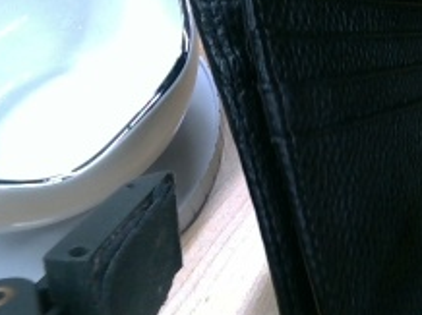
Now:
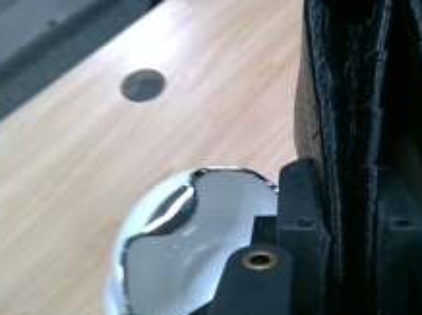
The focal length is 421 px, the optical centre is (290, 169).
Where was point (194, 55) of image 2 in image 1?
out of view
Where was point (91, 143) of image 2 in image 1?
out of view
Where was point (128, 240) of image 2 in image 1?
out of view
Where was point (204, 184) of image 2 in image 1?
out of view
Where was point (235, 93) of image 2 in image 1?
out of view
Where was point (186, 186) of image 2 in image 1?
out of view
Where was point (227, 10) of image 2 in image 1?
out of view
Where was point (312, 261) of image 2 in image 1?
on the gripper
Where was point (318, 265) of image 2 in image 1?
on the gripper
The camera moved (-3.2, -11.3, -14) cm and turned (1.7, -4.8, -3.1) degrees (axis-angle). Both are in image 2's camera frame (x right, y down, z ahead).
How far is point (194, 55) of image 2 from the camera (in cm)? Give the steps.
Match in image 1: out of view, so can't triangulate
Depth ≈ 50.2 cm
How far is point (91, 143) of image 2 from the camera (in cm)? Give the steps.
Match in image 1: out of view, so can't triangulate
Depth ≈ 43.1 cm
